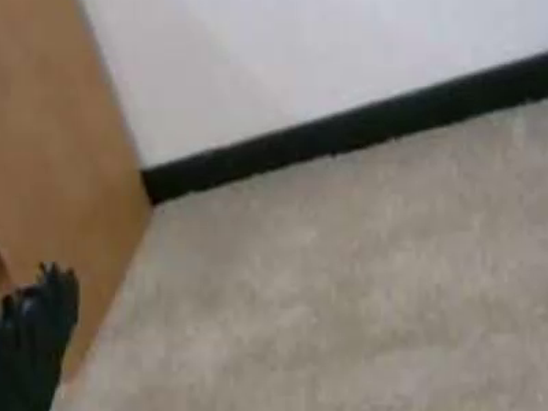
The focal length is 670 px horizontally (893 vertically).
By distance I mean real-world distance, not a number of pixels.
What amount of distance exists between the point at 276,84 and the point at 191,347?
0.33m

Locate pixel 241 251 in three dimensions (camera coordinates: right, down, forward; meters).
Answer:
(-0.044, 0.049, 0.930)

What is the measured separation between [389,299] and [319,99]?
0.32m

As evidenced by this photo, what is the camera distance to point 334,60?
0.96 metres

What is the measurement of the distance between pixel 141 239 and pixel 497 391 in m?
0.62

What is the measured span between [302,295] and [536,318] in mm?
279

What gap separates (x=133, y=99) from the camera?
3.474ft

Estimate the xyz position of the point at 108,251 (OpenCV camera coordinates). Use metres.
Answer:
(-0.239, 0.052, 0.981)

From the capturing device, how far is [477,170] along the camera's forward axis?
2.822 feet

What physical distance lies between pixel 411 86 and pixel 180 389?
0.46m

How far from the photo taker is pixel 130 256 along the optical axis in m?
1.03

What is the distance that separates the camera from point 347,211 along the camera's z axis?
2.971 ft

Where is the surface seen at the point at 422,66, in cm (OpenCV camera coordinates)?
(20.7, -14.3, 94.2)

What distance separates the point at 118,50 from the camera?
1.03 metres

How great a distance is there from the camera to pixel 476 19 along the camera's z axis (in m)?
0.90

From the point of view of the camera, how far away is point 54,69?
0.94 metres

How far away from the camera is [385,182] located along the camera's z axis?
3.010 ft

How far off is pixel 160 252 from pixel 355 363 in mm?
413
